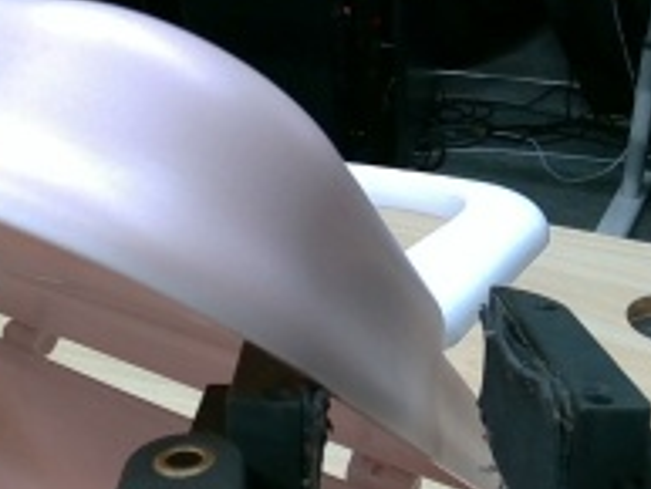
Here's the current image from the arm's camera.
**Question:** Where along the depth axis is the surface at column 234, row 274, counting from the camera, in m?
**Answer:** 0.068 metres.

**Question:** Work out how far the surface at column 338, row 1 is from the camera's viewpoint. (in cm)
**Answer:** 165.8 centimetres.

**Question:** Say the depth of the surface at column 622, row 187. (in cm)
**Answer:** 169.6 centimetres.

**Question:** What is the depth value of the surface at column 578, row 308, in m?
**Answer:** 0.454 metres.

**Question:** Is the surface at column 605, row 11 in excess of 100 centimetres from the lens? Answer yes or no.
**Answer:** Yes.

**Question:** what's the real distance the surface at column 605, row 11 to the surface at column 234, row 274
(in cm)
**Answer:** 202.1 centimetres.

